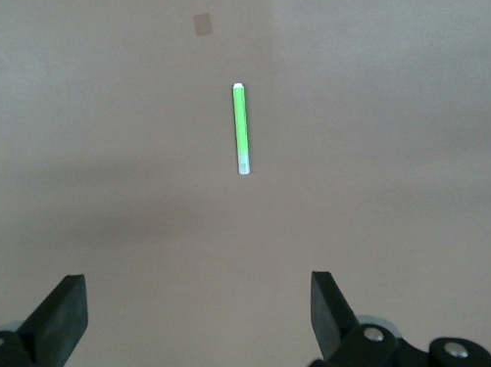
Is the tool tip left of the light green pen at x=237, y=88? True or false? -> True.
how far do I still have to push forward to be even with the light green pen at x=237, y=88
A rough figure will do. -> Approximately 391 millimeters.
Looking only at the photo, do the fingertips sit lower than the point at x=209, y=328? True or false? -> False.
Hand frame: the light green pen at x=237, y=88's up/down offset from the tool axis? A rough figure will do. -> Up 97 millimeters.
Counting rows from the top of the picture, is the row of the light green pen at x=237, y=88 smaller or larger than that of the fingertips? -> Smaller.
